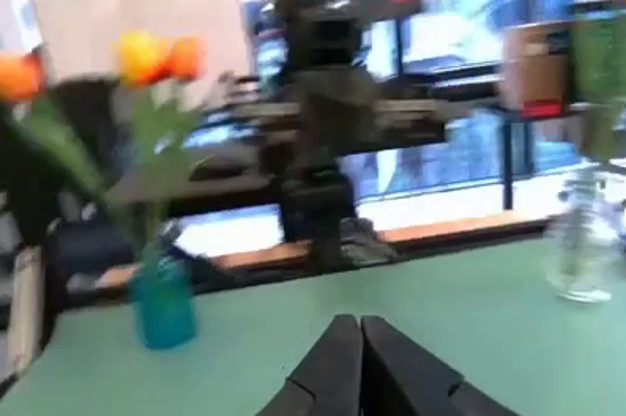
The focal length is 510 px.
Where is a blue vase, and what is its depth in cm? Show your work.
Pixel: (160, 282)
Opposite edges: (155, 259), (171, 347)
Span in pixels = √((171 - 155)² + (347 - 259)²) = 89 px
Actual span ≈ 9.9 cm
Depth = focal length · actual span / span in pixels = 510 · 9.9 / 89 = 56.7 cm
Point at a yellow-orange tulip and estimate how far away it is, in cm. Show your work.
Pixel: (188, 49)
Opposite edges: (186, 38), (186, 81)
Span in pixels = 81 - 38 = 43 px
Actual span ≈ 4.0 cm
Depth = focal length · actual span / span in pixels = 510 · 4.0 / 43 = 47.4 cm
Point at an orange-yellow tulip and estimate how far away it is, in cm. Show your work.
Pixel: (5, 73)
Opposite edges: (7, 54), (7, 101)
Span in pixels = 101 - 54 = 47 px
Actual span ≈ 3.7 cm
Depth = focal length · actual span / span in pixels = 510 · 3.7 / 47 = 40.1 cm
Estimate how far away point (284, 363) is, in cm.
50.9
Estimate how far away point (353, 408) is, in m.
0.066
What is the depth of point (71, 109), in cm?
205.1
